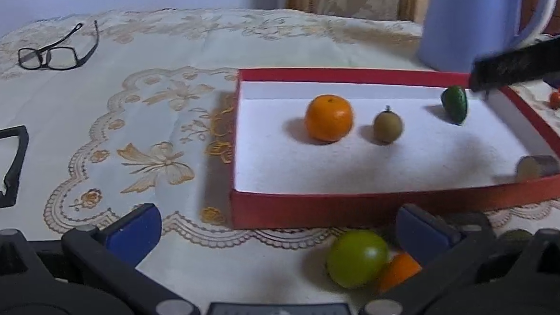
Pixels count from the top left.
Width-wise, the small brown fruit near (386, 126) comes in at 1.2 in.
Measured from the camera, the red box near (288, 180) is 10.9 in away.
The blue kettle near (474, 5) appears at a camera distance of 16.8 in.
